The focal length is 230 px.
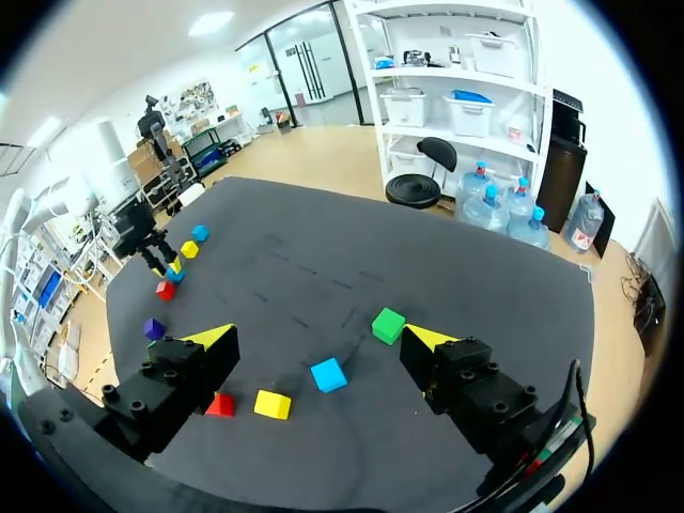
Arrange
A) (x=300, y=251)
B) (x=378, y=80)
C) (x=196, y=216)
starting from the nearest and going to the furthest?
(x=300, y=251) → (x=196, y=216) → (x=378, y=80)

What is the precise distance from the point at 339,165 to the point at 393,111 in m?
1.207

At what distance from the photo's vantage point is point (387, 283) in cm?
32.2

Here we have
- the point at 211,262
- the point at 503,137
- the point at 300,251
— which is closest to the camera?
the point at 300,251

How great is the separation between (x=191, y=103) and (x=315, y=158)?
3.307 m

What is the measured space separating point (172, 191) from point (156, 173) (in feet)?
1.502

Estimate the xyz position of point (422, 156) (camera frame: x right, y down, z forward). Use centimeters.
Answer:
(64.3, -62.6, 134.2)

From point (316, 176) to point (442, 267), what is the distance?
2164 mm

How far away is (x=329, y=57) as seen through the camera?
2746 mm

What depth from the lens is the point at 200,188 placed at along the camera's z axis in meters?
2.357

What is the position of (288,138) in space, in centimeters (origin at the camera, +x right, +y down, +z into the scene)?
(-72.7, -204.1, 377.1)

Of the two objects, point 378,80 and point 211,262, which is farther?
point 378,80

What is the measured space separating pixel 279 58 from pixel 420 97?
380.0 cm

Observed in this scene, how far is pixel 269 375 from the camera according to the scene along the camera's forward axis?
0.260 meters

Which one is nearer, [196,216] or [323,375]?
[323,375]

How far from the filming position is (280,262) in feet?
1.335

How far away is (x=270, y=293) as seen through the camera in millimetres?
361

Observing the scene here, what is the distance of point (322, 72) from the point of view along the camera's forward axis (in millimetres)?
3056

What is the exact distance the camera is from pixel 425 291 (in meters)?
0.296

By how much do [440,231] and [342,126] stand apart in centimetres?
381.8

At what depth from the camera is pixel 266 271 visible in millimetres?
398

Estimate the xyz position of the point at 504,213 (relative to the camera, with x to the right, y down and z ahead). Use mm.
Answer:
(849, -172, 826)

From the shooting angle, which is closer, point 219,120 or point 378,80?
point 378,80
